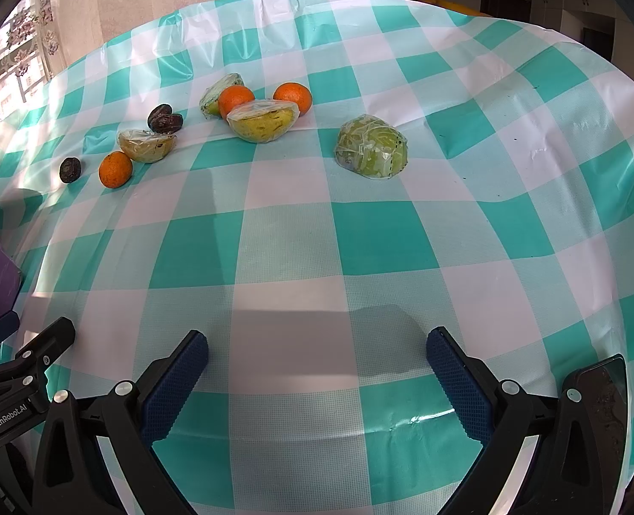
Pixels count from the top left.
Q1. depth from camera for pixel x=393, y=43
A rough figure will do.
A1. 24 cm

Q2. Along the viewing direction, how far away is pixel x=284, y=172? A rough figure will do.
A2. 19 cm

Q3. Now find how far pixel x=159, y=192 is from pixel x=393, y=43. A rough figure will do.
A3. 32 cm

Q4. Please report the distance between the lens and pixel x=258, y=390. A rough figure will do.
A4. 10 cm

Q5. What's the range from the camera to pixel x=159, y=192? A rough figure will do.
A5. 18 cm

